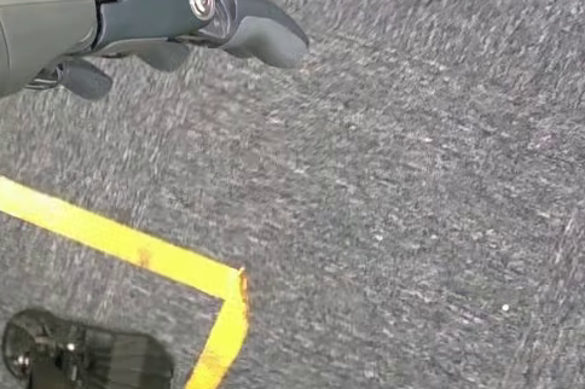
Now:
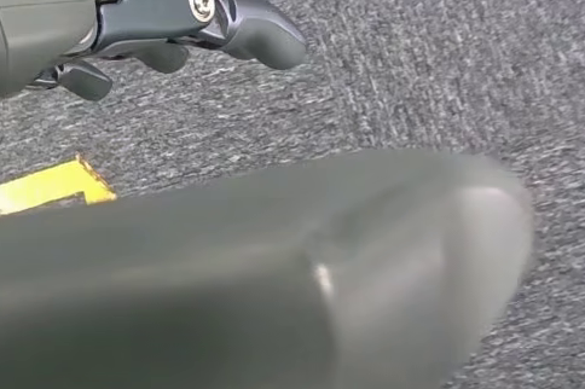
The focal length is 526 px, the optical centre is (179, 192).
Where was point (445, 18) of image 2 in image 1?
out of view
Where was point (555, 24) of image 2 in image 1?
out of view
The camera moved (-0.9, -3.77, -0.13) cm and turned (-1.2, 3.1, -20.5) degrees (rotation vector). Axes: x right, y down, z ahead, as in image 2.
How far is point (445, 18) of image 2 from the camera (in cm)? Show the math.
Same point in image 1: out of view, so can't triangulate
Depth by eye ≈ 38.9 cm
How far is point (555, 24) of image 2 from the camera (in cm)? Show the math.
Same point in image 1: out of view, so can't triangulate
Depth by eye ≈ 38.4 cm
